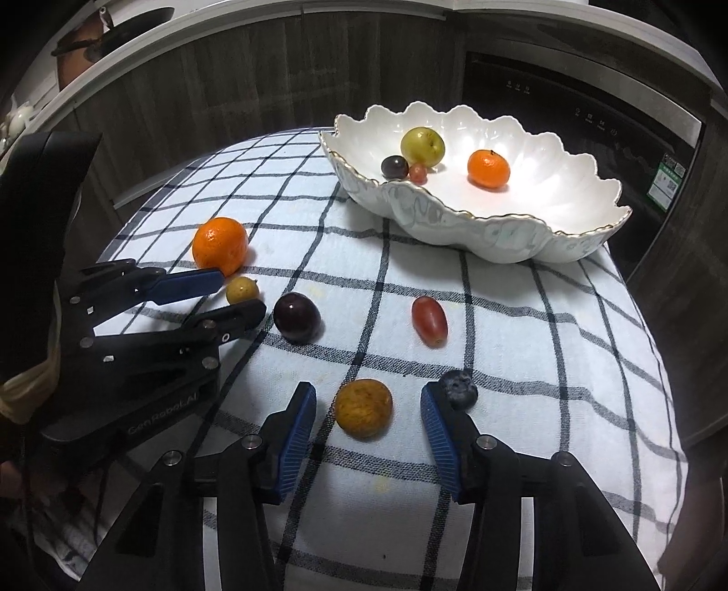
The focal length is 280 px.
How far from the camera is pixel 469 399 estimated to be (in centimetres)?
12.2

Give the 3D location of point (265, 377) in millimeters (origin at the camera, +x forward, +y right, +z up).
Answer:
(144, -56, -35)

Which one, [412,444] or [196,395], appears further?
[412,444]

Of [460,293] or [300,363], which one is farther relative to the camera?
[460,293]

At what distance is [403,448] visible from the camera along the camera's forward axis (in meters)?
0.120

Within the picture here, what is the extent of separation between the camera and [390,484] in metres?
0.109

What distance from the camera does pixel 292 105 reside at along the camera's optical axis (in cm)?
51.4

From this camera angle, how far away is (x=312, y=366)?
0.149 metres

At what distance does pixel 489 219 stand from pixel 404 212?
5.1 cm

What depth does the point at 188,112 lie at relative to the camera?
16.43 inches

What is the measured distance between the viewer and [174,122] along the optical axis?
16.56 inches

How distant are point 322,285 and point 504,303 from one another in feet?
0.401

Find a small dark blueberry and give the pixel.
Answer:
(461, 387)

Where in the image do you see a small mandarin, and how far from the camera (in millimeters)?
[489,170], 233 millimeters

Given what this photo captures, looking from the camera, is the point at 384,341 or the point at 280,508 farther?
the point at 384,341

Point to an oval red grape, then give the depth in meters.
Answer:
(428,320), 0.152 meters

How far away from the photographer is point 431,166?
10.52 inches

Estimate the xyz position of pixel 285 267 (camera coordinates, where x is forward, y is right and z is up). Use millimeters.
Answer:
(198, -60, 34)

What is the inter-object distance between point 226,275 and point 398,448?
0.537ft

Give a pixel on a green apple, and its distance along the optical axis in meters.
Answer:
(422, 145), 0.247 meters

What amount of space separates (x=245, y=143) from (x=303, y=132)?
0.103m
